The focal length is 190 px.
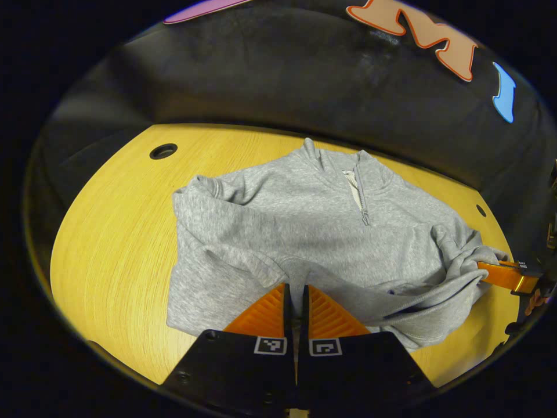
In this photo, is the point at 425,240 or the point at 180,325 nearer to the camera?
the point at 180,325

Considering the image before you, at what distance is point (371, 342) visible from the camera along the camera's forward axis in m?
0.056

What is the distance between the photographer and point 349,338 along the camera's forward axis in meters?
0.062

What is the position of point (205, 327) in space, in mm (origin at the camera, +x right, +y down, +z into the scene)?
(-65, 109, 116)

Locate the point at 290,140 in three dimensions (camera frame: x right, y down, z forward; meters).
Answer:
(0.021, -0.153, 0.345)

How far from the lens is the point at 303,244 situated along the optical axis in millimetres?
189

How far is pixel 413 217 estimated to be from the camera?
9.19 inches

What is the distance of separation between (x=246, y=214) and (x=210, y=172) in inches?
5.07

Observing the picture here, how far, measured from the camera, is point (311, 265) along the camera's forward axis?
0.558ft

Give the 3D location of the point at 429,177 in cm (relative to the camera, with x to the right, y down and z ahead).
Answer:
(37.8, -9.5, 35.3)

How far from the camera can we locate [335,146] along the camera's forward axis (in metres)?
0.357

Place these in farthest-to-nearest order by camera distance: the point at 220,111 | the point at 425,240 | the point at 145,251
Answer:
the point at 220,111
the point at 425,240
the point at 145,251

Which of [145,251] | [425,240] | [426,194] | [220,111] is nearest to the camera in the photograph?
[145,251]

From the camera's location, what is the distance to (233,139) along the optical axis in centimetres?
33.3

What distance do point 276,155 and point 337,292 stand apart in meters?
0.261

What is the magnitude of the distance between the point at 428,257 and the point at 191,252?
0.298 meters

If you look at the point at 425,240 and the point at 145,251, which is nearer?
the point at 145,251

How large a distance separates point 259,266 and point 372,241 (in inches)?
5.43

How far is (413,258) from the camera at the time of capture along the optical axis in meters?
0.192

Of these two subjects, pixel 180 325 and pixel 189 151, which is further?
pixel 189 151

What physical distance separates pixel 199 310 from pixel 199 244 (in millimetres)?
69

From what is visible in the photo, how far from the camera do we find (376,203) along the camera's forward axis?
0.798 ft

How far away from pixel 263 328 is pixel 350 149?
0.387 m
